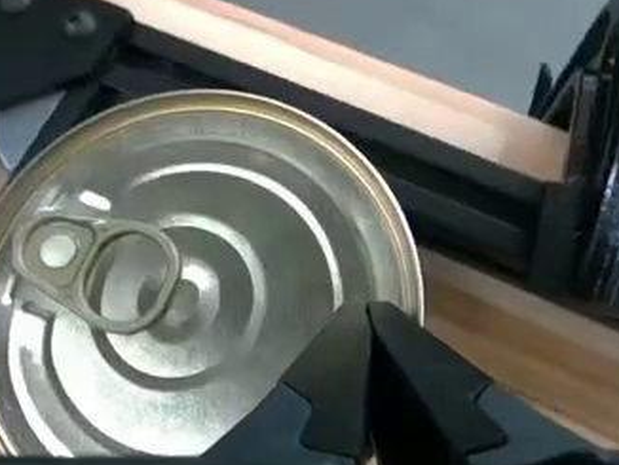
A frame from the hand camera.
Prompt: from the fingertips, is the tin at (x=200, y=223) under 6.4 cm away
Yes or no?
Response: yes

